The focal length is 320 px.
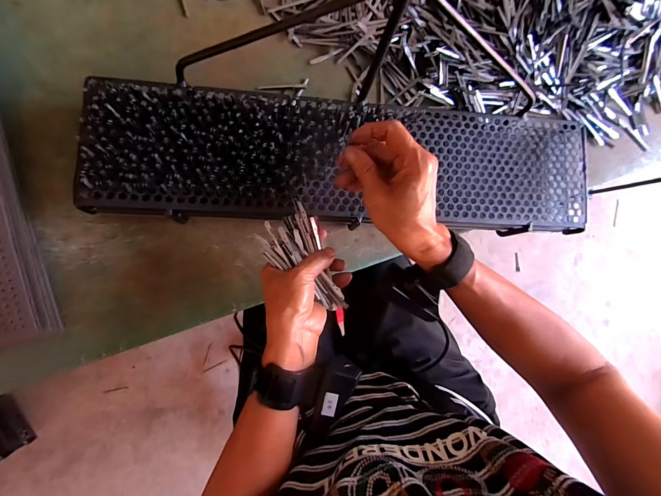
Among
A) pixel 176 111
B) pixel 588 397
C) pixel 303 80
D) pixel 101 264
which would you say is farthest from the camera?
pixel 303 80

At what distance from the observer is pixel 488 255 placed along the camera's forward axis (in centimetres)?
108.4

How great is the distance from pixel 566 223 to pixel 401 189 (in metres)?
0.29

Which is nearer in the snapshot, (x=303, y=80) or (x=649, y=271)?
(x=303, y=80)

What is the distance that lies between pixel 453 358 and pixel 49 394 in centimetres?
102.1

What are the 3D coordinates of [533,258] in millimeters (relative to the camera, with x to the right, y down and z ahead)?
(690, 36, 1091)

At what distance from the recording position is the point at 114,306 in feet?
1.27

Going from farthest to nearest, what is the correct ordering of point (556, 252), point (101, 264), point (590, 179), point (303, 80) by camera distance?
point (556, 252) → point (590, 179) → point (303, 80) → point (101, 264)

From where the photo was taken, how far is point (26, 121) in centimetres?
39.1

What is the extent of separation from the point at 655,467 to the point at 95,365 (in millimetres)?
1105

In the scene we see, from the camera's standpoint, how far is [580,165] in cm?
41.3

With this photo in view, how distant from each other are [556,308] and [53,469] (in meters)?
1.59

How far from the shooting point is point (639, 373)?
1126 mm

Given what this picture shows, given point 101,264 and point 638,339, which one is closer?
point 101,264

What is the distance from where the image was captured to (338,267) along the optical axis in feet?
1.14

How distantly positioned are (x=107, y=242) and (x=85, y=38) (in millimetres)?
267

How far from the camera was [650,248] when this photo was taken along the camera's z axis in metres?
1.12

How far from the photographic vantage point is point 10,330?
35.9cm

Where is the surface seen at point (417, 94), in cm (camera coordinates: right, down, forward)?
(12.4, -21.9, 45.7)

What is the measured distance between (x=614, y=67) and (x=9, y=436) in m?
1.45

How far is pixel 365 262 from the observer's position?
0.44 m

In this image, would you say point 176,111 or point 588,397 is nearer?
point 588,397

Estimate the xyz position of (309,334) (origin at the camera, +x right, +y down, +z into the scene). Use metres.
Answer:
(-0.020, 0.082, 0.304)
